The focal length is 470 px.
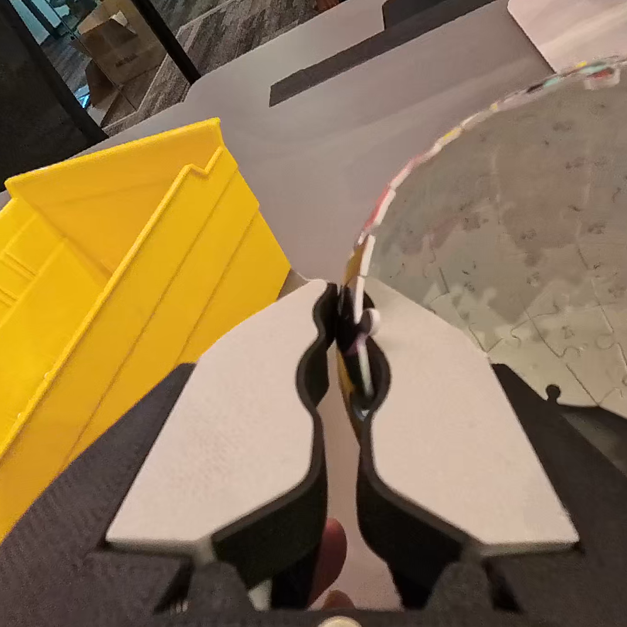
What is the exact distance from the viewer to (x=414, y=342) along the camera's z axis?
0.099 m

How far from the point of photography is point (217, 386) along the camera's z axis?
9.0cm

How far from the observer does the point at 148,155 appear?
0.917 ft

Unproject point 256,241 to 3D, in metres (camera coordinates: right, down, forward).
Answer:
(-0.032, -0.041, 0.277)

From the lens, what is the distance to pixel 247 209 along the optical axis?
0.269 m

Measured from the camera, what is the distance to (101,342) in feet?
0.623

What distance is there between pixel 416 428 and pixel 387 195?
0.061 meters

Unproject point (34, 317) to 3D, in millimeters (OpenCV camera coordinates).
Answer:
(-204, 4, 363)

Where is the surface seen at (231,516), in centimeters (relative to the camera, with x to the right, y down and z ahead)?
(-1.1, 2.9, 6.6)

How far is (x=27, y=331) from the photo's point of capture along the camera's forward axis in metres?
0.358

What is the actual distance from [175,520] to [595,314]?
0.169 metres

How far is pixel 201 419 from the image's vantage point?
0.271 feet

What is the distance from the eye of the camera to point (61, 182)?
33.2cm

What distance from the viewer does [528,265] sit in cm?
17.8
